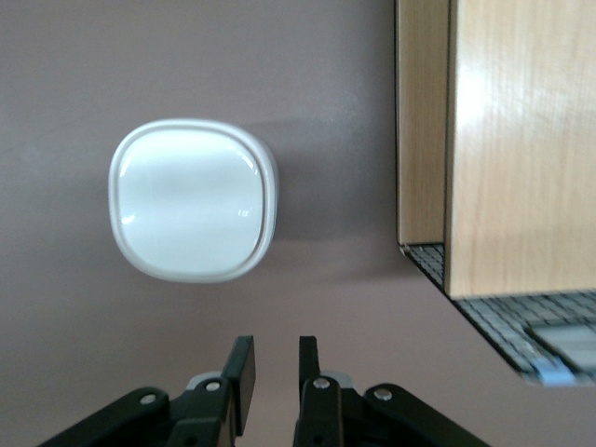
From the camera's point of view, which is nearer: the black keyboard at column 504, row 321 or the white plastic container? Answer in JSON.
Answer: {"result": "black keyboard"}
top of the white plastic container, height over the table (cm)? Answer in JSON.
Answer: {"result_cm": 14.0}
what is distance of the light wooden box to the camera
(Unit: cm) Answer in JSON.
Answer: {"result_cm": 24.0}
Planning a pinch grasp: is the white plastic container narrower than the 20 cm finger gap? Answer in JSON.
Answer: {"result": true}
